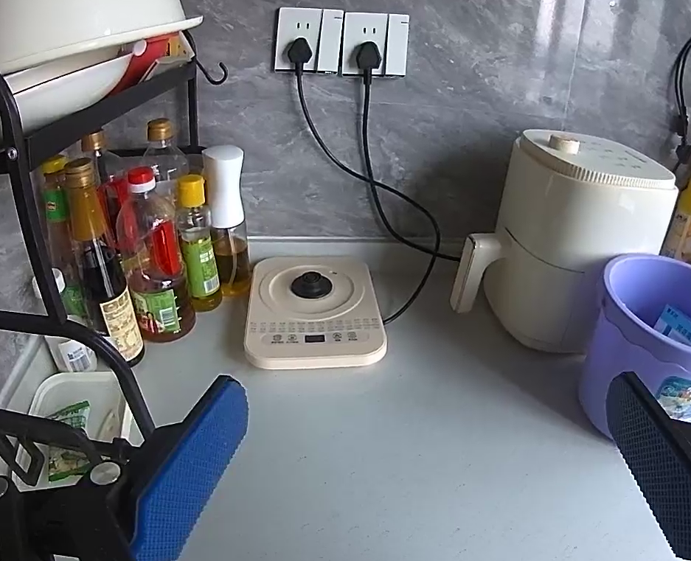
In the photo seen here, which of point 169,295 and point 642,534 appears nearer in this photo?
point 642,534

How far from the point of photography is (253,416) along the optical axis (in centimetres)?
47.2

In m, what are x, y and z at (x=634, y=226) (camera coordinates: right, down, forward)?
(0.328, -0.059, 0.442)

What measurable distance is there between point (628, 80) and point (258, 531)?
2.573ft

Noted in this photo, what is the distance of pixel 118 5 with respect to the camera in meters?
0.221

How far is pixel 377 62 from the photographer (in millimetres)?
546

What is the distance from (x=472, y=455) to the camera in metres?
0.428

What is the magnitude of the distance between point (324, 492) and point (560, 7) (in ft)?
2.241

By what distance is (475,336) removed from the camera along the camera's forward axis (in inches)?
23.22

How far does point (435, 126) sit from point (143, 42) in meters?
0.419

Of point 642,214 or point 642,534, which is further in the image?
point 642,214

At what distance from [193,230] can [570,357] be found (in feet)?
1.718

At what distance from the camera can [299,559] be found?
0.334 m

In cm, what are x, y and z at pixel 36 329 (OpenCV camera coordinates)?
(-21.7, 3.6, 26.1)

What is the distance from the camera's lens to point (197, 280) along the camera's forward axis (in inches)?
23.31

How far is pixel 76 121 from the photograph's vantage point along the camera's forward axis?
0.856 feet

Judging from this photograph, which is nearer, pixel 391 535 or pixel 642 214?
pixel 391 535

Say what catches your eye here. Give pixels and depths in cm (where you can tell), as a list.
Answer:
- cream induction plate (316, 315): 57.9 cm
- small white tray (79, 422)
- black rack (13, 130)
